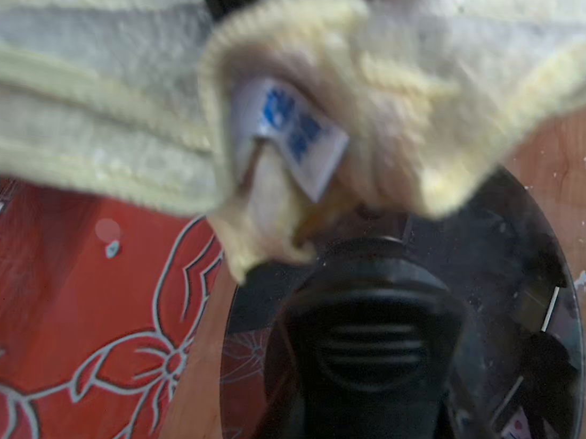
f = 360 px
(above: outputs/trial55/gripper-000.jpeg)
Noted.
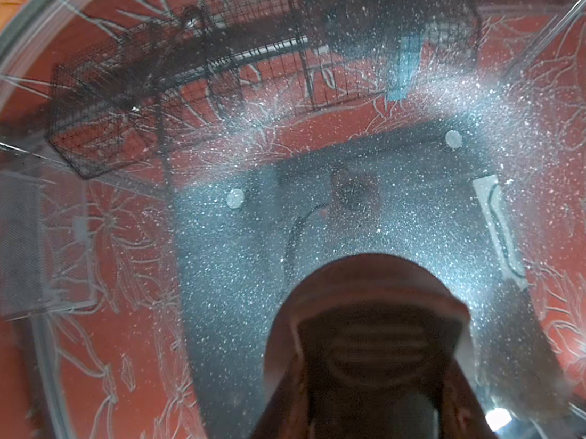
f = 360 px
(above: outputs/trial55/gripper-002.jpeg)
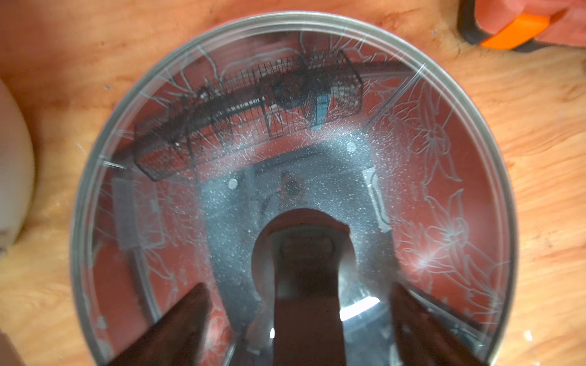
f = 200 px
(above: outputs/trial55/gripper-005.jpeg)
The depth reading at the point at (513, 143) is 9.6 in.
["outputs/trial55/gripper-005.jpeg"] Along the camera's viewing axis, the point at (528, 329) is 9.6 in out.
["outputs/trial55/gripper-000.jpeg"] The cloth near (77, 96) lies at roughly 3.0 in from the camera.
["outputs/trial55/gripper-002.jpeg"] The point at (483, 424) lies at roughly 2.5 in from the camera.
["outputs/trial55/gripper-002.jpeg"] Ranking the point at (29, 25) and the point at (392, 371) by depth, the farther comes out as the point at (29, 25).
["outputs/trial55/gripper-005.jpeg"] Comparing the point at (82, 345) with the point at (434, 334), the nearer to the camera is the point at (434, 334).
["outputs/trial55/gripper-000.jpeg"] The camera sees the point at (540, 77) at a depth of 2.0 in.
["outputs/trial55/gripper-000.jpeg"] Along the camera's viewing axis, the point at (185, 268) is 23.1 in out.
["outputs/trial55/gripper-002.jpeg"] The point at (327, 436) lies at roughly 3.0 in from the camera.
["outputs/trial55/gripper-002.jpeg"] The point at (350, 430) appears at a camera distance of 3.0 in.
